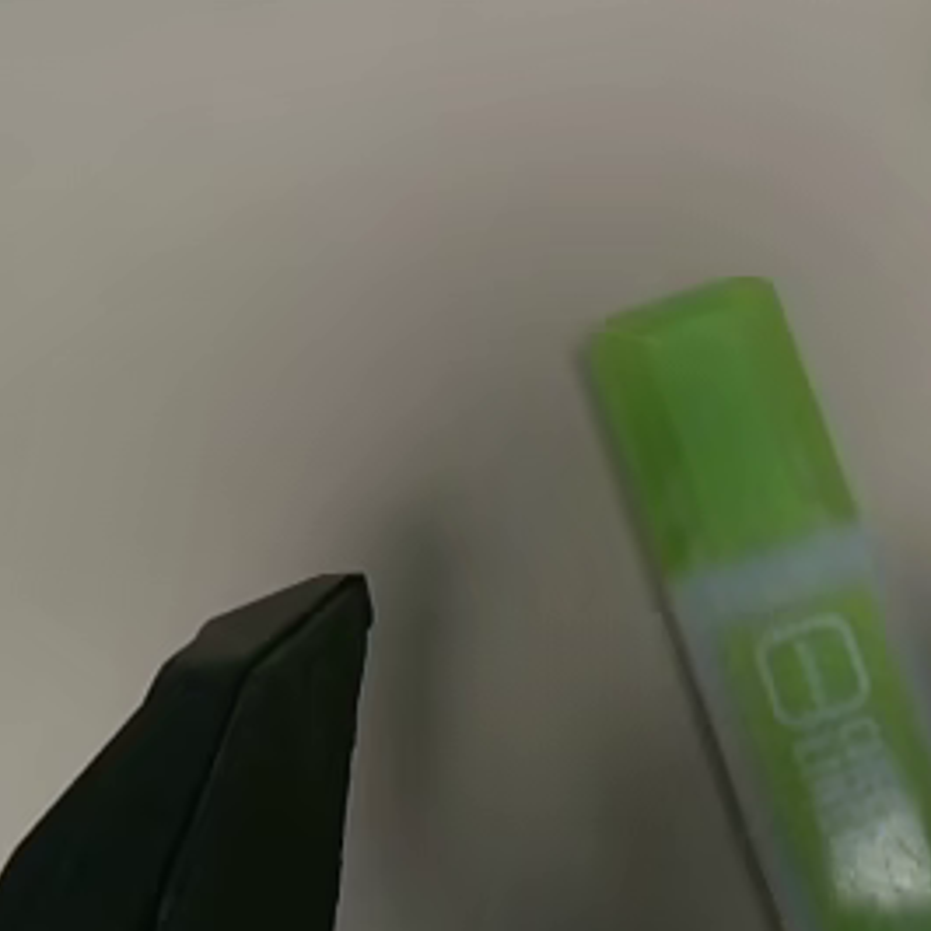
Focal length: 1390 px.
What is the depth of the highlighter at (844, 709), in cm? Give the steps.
Actual span ≈ 2.4 cm
Opposite edges: (720, 754), (914, 685)
Span in pixels = √((914 - 720)² + (754 - 685)²) = 206 px
Distance from the camera = focal length · actual span / span in pixels = 1390 · 2.4 / 206 = 16.2 cm
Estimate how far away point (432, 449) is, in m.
0.175
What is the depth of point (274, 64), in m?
0.184
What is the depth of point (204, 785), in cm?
8.9
